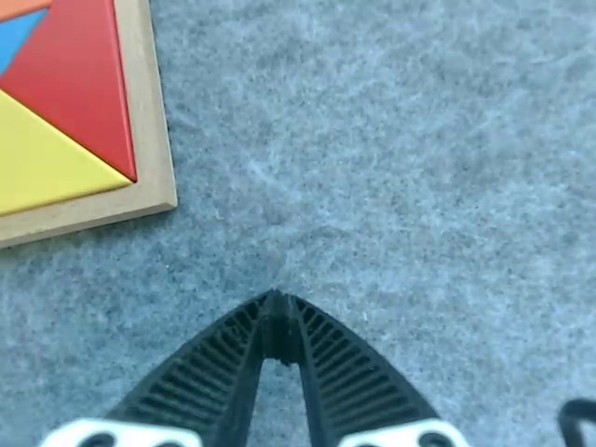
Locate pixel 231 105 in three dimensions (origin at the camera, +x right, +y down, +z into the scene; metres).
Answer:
(-0.027, -0.042, 0.148)

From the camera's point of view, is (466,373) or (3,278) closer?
(466,373)

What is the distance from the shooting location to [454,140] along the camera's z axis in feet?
0.45

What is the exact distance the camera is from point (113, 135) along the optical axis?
141 millimetres

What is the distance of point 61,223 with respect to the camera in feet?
0.46

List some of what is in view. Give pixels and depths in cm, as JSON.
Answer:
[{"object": "grey counter", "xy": [420, 140], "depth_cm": 13.7}]

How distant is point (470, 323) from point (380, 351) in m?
0.03

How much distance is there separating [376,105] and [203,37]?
0.07m

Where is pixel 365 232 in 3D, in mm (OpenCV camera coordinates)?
(18, 3, 135)

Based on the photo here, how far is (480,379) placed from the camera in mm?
125

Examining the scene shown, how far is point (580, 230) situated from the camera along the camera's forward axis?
5.01 inches

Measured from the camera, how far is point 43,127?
0.14 metres

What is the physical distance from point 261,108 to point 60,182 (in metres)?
0.07

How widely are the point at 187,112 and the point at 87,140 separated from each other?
0.113 feet

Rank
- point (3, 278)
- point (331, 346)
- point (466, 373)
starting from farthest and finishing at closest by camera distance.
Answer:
point (3, 278), point (466, 373), point (331, 346)

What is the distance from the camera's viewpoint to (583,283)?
125mm

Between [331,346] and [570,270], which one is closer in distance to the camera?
[331,346]

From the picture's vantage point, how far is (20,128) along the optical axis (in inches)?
5.71
